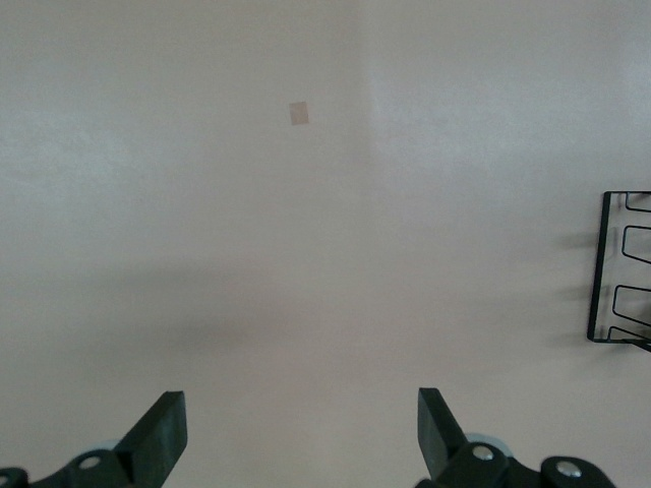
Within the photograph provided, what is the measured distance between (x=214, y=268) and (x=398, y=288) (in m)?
0.269

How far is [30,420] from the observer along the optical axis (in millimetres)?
594

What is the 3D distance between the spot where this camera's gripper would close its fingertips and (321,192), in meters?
0.417

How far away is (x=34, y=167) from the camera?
0.541 metres

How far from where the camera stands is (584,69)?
1.774 feet

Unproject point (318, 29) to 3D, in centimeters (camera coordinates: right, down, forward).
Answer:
(-1.3, -29.3, 52.4)

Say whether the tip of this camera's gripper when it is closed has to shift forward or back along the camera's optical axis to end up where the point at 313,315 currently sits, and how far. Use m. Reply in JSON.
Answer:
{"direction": "forward", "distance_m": 0.417}

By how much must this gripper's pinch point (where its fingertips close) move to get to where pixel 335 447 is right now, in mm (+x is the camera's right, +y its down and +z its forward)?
(20, 250, 449)

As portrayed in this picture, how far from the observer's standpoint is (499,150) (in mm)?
554

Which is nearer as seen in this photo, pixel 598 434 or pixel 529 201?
pixel 529 201

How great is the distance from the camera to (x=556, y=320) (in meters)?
0.592

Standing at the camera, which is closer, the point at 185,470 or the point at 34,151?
the point at 34,151

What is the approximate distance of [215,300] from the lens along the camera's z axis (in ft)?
1.886

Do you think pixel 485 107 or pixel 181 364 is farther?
pixel 181 364

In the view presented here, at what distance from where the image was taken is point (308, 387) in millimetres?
598

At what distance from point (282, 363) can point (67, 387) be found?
1.069 ft

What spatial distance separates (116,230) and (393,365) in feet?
1.474

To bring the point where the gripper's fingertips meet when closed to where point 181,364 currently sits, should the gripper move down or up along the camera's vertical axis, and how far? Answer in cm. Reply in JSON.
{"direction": "down", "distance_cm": 11.2}

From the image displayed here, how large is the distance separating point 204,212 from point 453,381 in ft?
1.469

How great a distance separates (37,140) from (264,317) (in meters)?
0.398

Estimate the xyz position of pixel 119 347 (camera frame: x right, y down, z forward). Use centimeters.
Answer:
(-31.1, 14.7, 58.1)

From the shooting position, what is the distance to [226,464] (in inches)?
24.12

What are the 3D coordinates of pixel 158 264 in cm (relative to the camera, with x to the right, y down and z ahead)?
(-24.5, 2.4, 56.5)

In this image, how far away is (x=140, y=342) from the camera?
1.906 ft

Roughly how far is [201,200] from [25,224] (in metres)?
0.252
